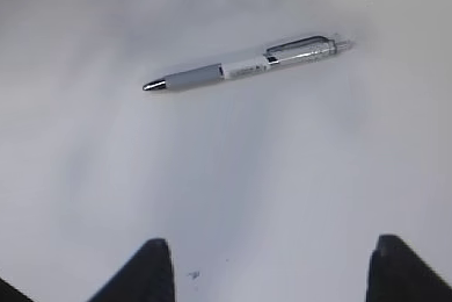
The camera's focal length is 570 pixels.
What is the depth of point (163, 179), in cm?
39.0
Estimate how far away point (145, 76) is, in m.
0.397
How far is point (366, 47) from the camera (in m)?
0.414
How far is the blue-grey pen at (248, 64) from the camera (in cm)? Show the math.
Physical size ≈ 14.7 cm
Endpoints: (146, 90), (347, 40)
Size in the image = sqrt((347 - 146)^2 + (90 - 40)^2) = 207 px
Distance from the camera = focal length * physical size / size in the image = 570 * 14.7 / 207 = 40.5 cm
